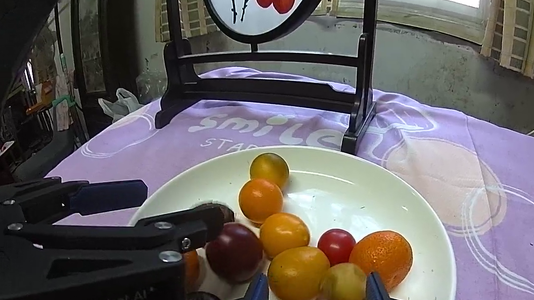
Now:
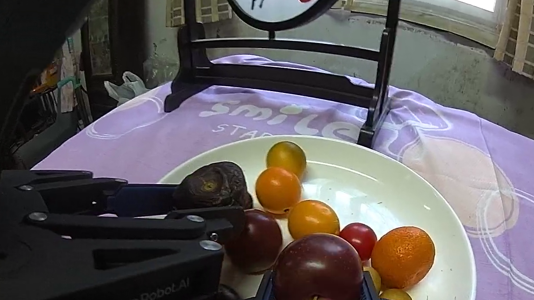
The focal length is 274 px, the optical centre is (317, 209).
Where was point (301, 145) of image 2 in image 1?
[283, 155]
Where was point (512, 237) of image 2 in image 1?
[499, 234]
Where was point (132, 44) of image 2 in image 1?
[124, 61]
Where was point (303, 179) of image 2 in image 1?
[287, 189]
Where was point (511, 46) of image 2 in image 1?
[497, 41]
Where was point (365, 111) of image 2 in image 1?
[349, 117]
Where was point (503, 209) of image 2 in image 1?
[489, 206]
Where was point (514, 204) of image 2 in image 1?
[501, 200]
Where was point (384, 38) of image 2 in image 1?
[362, 43]
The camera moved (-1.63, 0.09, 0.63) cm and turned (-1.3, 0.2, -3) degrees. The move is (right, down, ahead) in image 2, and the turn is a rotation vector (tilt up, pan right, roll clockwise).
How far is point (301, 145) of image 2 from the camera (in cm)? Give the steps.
In image 1: (283, 155)
Lens distortion: small
Without the rotation = (283, 155) rotated by (1.3, -0.2, 3) degrees = (285, 147)
Shift in x = 285 - 301 = -16 px
Pixels from centre = 285 - 317 = -32 px
Depth = (focal length * move right - pixels from centre * move ahead) / shift = (274 * (-1.63) - (-32) * 0.63) / (-16) = (-446.62 - (-20.16)) / (-16) = -426.46 / (-16) = 26.7 cm
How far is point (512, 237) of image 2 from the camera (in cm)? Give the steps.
In image 1: (499, 234)
Lens distortion: too large to triangulate
Depth ≈ 21.7 cm
